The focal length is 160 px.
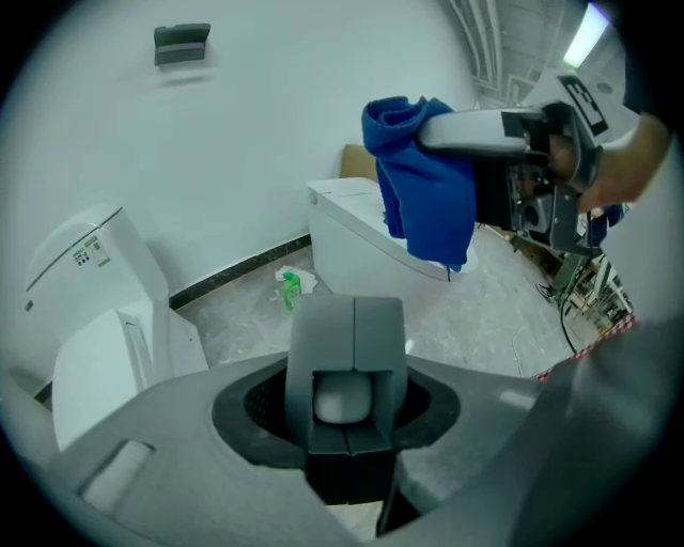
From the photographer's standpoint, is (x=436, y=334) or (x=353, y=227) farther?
(x=436, y=334)

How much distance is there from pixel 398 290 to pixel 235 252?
0.782 m

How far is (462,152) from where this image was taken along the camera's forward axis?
8.4 centimetres

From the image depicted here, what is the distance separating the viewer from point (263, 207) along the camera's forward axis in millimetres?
735

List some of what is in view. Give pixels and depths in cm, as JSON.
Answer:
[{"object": "white stub", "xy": [342, 403], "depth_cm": 7.2}, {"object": "cloth", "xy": [423, 182], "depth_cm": 11.0}]

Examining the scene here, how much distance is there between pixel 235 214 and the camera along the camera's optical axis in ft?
2.137

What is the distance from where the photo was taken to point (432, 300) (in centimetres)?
45.7

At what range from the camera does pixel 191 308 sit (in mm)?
677

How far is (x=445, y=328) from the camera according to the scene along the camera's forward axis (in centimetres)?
72.5

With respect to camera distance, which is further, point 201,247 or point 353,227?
point 201,247

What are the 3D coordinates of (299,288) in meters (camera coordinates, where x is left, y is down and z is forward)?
(0.158, 0.084, 0.694)

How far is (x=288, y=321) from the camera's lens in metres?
0.709

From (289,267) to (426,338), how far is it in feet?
2.721

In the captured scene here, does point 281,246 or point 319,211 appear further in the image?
point 281,246

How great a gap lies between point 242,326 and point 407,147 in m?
0.823

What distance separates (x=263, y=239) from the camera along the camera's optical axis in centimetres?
84.3

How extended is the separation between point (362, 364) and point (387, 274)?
1.404 feet

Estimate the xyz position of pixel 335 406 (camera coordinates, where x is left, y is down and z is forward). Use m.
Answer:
(0.000, 0.073, 0.072)
